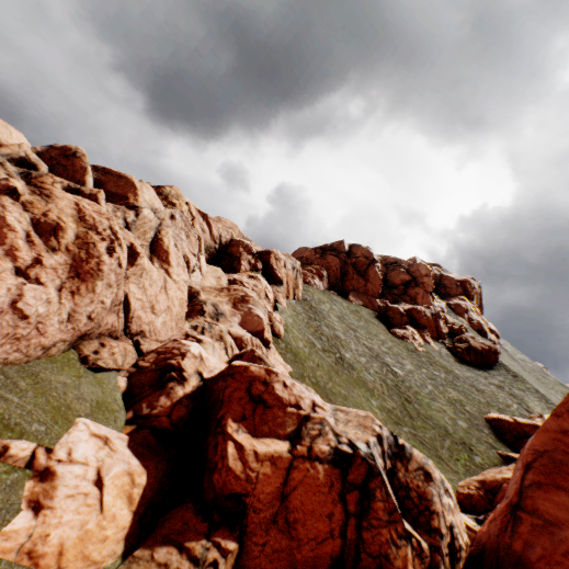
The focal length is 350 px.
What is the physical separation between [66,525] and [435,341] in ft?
196

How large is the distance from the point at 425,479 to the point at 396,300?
55.1 metres

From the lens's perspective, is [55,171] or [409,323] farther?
[409,323]

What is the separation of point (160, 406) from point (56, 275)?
19.4ft

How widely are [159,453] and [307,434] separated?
504 centimetres

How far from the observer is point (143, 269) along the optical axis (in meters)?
17.2

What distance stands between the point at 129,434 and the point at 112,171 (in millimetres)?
14684

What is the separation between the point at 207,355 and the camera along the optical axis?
17556 millimetres

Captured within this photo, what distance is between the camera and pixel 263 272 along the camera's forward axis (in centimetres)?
4335

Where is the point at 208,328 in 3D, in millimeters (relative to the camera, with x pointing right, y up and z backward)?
(-5011, -2854, -23605)

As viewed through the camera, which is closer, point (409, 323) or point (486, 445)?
point (486, 445)

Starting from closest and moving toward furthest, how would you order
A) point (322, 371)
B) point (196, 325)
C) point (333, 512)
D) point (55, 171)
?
point (333, 512) → point (55, 171) → point (196, 325) → point (322, 371)

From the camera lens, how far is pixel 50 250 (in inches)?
496

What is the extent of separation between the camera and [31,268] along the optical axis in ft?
38.7

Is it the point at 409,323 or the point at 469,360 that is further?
the point at 409,323

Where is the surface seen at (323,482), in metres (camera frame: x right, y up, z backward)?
(1.28, -6.36, -11.86)

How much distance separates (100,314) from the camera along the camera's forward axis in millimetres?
13489

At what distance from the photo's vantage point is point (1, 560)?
7.69m

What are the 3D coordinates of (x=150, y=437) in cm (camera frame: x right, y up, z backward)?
(-451, -514, -1229)

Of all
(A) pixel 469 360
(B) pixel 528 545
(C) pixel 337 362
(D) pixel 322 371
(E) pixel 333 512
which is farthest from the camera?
(A) pixel 469 360

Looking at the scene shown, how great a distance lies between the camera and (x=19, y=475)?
8.92 m

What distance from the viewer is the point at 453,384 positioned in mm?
46124

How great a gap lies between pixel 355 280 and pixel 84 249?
2162 inches
